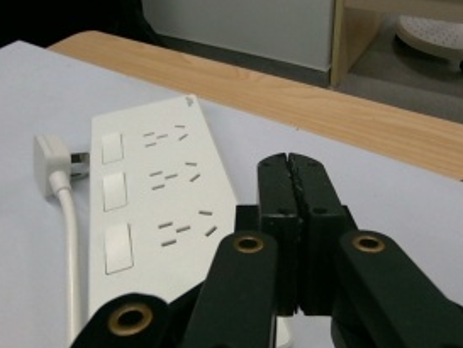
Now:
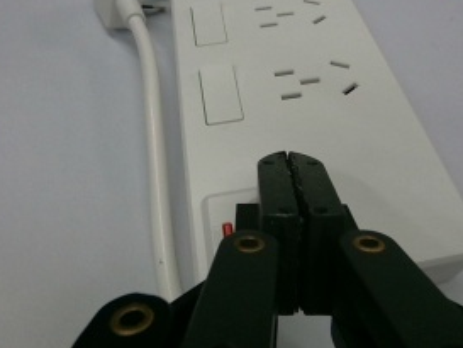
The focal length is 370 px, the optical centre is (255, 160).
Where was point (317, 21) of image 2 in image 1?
[193, 179]
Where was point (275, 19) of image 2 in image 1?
[163, 181]
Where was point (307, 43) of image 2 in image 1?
[184, 198]
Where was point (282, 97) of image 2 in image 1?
[162, 245]
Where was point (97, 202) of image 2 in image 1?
[27, 346]
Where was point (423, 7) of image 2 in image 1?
[286, 147]
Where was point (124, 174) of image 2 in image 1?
[51, 318]
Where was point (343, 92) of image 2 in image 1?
[205, 235]
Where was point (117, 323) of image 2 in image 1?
on the gripper
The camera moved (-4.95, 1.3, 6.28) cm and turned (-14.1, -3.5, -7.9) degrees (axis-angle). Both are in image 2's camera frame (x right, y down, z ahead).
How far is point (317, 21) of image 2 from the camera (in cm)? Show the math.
Match in image 1: (193, 179)
Lens distortion: small
Without the rotation = (193, 179) rotated by (14.1, 3.5, 7.9) degrees = (219, 80)
Parallax in x = 219 − 317 = -98 px
Pixels from centre = 219 − 255 = -36 px
Depth = (focal length × move right − pixels from centre × move ahead) / parallax = (370 × (-4.95) − (-36) × 6.28) / (-98) = (-1831.5 − (-226.08)) / (-98) = -1605.42 / (-98) = 16.4 cm
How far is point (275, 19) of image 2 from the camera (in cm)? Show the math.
Match in image 1: (163, 181)
Lens distortion: small
Without the rotation = (163, 181) rotated by (14.1, 3.5, 7.9) degrees = (189, 78)
Parallax in x = 189 − 275 = -86 px
Pixels from centre = 189 − 255 = -66 px
Depth = (focal length × move right − pixels from centre × move ahead) / parallax = (370 × (-4.95) − (-66) × 6.28) / (-86) = (-1831.5 − (-414.48)) / (-86) = -1417.02 / (-86) = 16.5 cm
